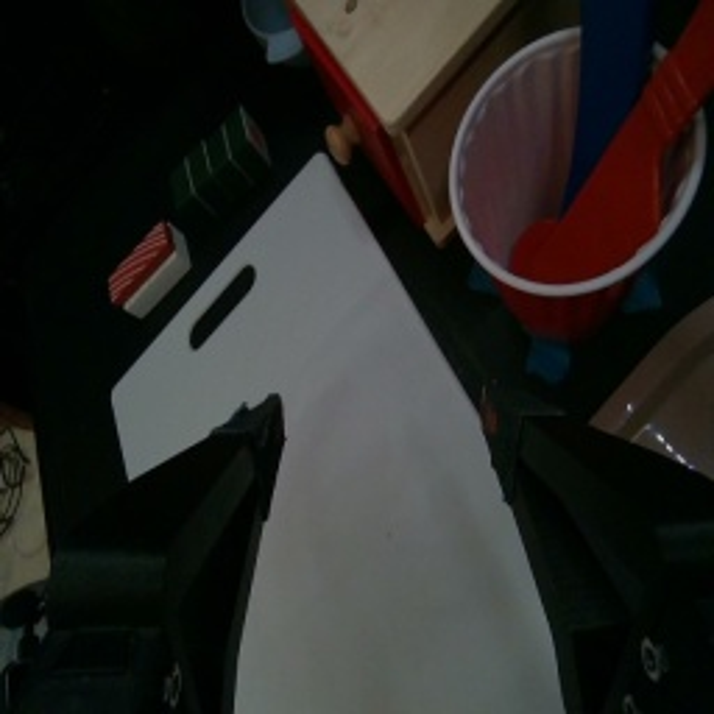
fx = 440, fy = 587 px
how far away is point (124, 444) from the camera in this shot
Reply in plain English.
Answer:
The camera is separated from point (124, 444) by 41.9 cm.
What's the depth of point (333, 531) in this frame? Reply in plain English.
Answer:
Point (333, 531) has a depth from the camera of 31.4 cm.
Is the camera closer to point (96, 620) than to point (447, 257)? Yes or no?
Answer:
Yes.
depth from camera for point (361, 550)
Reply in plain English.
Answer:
The range from the camera to point (361, 550) is 30.1 cm.
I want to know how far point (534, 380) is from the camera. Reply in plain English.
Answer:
Looking through the camera, point (534, 380) is about 28.6 cm away.
